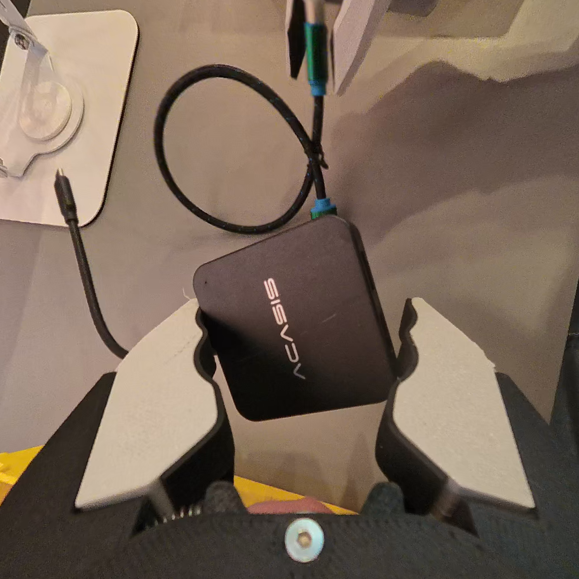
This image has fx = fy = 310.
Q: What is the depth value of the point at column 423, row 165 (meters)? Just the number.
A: 0.252
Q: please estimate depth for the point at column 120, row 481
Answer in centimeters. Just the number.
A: 5.9
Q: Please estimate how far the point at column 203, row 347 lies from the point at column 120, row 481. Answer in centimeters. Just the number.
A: 4.4
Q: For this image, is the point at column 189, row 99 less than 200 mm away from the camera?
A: no
